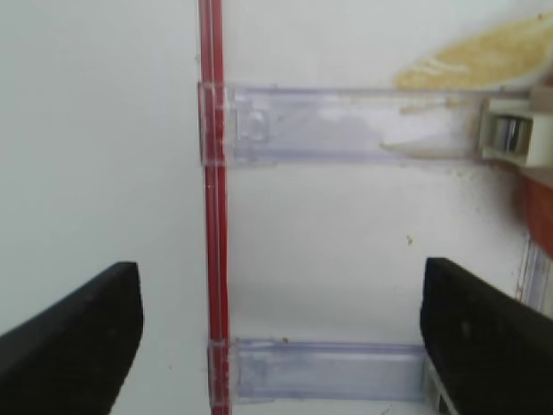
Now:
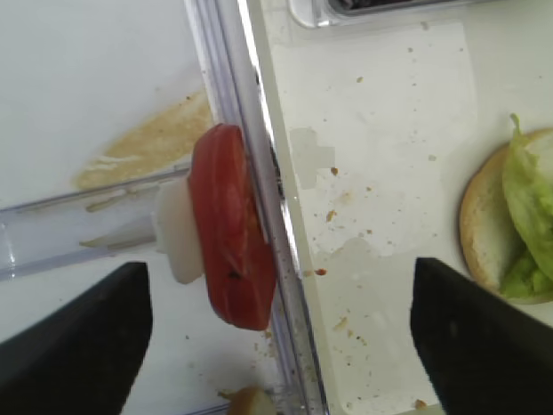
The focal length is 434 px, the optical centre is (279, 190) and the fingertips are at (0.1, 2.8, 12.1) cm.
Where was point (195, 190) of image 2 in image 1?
out of view
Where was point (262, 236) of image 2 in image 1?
out of view
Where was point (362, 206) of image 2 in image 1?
out of view
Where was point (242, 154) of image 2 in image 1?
out of view
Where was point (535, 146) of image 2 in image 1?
out of view
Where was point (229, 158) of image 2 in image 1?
out of view
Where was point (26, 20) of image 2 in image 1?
out of view
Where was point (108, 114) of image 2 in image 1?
[456, 14]
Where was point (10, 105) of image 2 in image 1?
out of view
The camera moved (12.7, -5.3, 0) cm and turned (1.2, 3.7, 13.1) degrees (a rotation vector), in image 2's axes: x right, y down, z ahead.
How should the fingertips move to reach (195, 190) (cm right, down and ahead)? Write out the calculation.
Same point in image 1: out of view, so can't triangulate
Depth ≈ 16.5 cm
Right of the camera = (x − centre x) × depth ÷ focal length = (195 − 279) × 16.5 ÷ 434 = -3.2 cm
Down from the camera = (y − centre y) × depth ÷ focal length = (190 − 190) × 16.5 ÷ 434 = 0.0 cm
From the fingertips = (right, down, depth) − fingertips = (-3.2, 0.0, 16.5) − (0.1, 2.8, 12.1) = (-3.3, -2.8, 4.4) cm
Between the fingers? no
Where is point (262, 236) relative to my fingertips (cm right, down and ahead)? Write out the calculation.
Same point in image 1: out of view, so can't triangulate
Depth ≈ 18.8 cm
Right of the camera = (x − centre x) × depth ÷ focal length = (262 − 279) × 18.8 ÷ 434 = -0.7 cm
Down from the camera = (y − centre y) × depth ÷ focal length = (236 − 190) × 18.8 ÷ 434 = 2.0 cm
From the fingertips = (right, down, depth) − fingertips = (-0.7, 2.0, 18.8) − (0.1, 2.8, 12.1) = (-0.8, -0.8, 6.7) cm
Between the fingers? no
